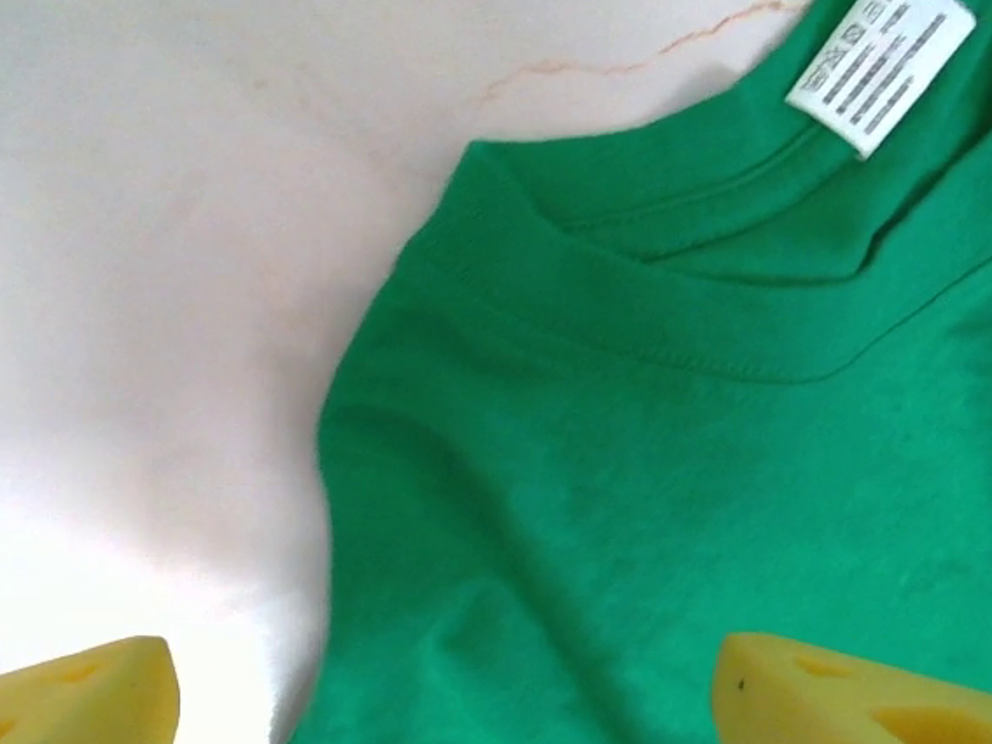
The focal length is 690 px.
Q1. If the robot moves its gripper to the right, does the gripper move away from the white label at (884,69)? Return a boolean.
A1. False

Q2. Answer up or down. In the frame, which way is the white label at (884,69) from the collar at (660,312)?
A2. Up

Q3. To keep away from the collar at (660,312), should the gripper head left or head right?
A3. Left

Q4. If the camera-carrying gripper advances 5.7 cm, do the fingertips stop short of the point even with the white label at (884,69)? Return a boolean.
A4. True

